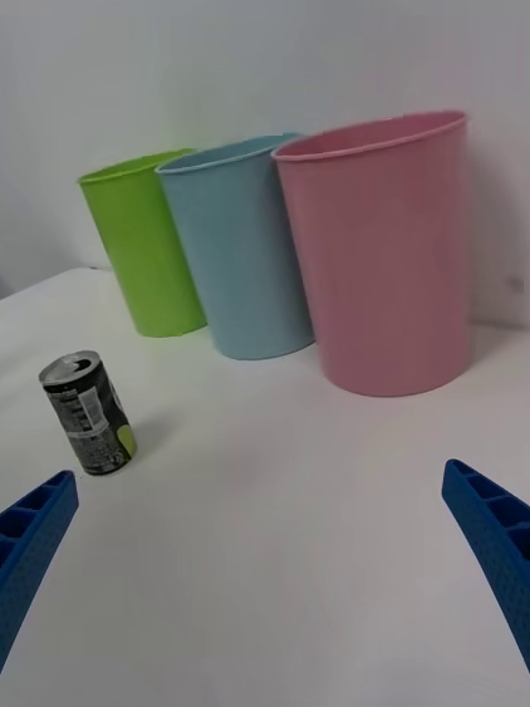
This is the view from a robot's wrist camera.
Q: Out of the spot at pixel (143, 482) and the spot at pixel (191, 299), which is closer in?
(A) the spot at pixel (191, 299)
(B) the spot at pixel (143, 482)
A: B
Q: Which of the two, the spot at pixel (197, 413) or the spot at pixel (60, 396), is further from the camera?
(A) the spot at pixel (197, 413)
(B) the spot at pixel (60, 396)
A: A
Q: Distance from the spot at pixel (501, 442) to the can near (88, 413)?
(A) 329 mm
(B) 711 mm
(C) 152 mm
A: A
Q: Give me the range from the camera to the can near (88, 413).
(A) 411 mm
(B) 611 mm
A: A
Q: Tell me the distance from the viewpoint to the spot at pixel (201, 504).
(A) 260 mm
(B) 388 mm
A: B
